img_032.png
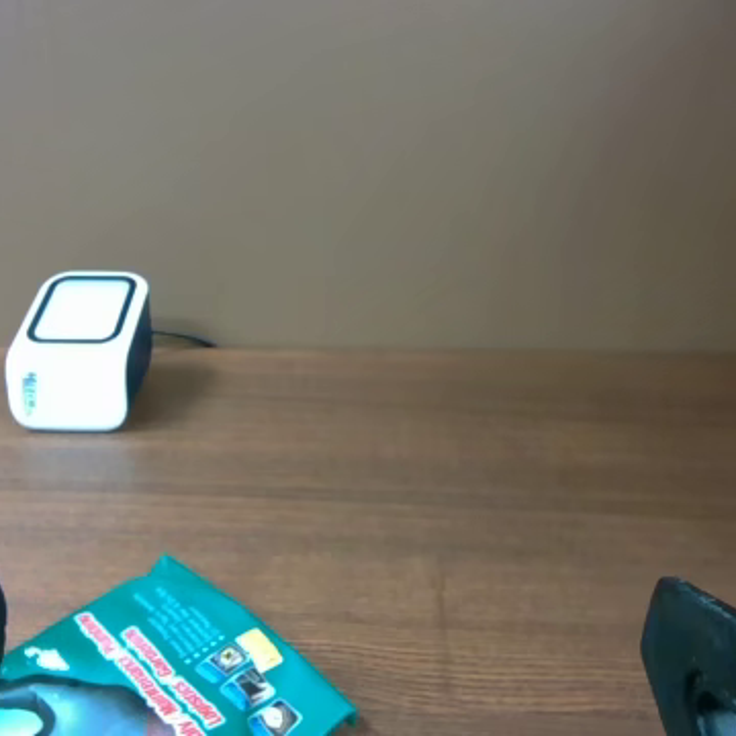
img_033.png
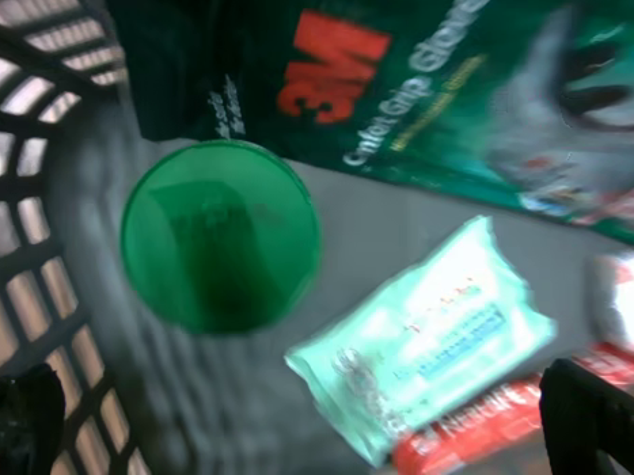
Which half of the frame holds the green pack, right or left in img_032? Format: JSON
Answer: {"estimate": "left"}
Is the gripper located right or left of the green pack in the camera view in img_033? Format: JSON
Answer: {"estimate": "left"}
